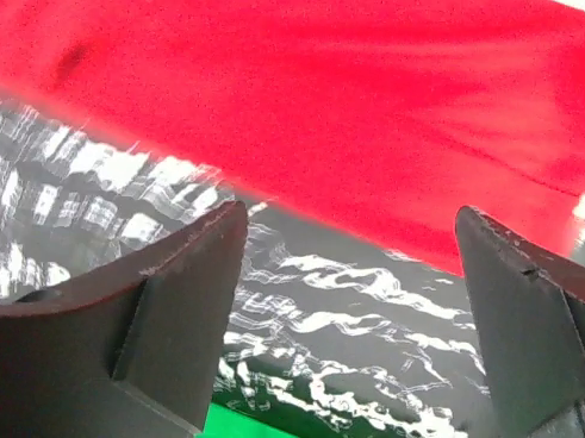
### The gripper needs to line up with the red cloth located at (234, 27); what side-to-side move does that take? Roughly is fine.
Left: 10 centimetres.

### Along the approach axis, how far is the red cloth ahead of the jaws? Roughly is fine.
23 centimetres.

